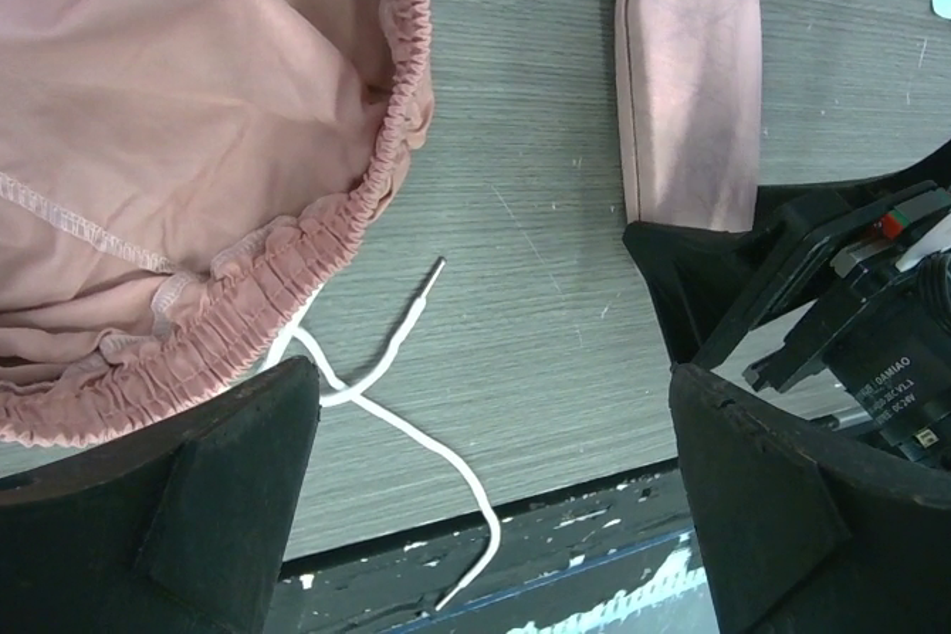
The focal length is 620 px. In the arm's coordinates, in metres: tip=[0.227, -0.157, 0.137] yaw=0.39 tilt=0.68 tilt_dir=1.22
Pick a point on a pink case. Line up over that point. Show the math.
Pink case: at (689, 13)
Where the gripper would land: (353, 241)
Gap right in the image ≈ 0.145 m
Gap up in the image ≈ 0.087 m
Image right, in the arm's axes = (cos(yaw), sin(yaw)) = (cos(0.39), sin(0.39)) = (0.925, 0.380)
Image up, in the arm's axes = (-sin(yaw), cos(yaw)) = (-0.380, 0.925)
Move = gap right * image right + gap up * image up = 0.145 * (0.925, 0.380) + 0.087 * (-0.380, 0.925) = (0.101, 0.136) m
Target = tip + move = (0.227, -0.157) + (0.101, 0.136) = (0.328, -0.021) m
Distance to move = sqrt(0.101^2 + 0.136^2) = 0.169 m
Lined up before the move (within 0.02 m)? 0.169 >= 0.02, so no
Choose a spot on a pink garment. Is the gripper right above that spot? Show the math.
Pink garment: at (165, 105)
Where the gripper would land: (353, 241)
Gap right in the image ≈ -0.058 m
Gap up in the image ≈ 0.056 m
Image right, in the arm's axes = (cos(yaw), sin(yaw)) = (cos(0.39), sin(0.39)) = (0.925, 0.380)
Image up, in the arm's axes = (-sin(yaw), cos(yaw)) = (-0.380, 0.925)
Move = gap right * image right + gap up * image up = -0.058 * (0.925, 0.380) + 0.056 * (-0.380, 0.925) = (-0.075, 0.030) m
Target = tip + move = (0.227, -0.157) + (-0.075, 0.030) = (0.152, -0.127) m
Distance to move = sqrt((-0.075)^2 + 0.030^2) = 0.081 m
Lined up (within 0.02 m)? 0.081 >= 0.02, so no
